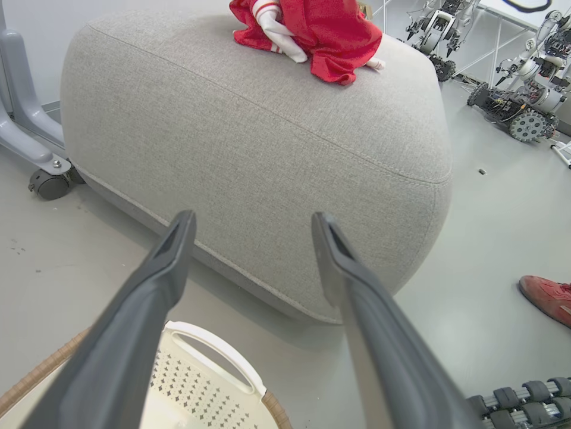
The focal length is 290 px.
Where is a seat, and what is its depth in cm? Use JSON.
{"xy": [250, 131], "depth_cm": 31.4}
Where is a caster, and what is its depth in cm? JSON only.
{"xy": [47, 182], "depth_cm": 52.8}
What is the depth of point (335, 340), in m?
0.50
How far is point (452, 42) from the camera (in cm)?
244.9
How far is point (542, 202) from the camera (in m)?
1.19
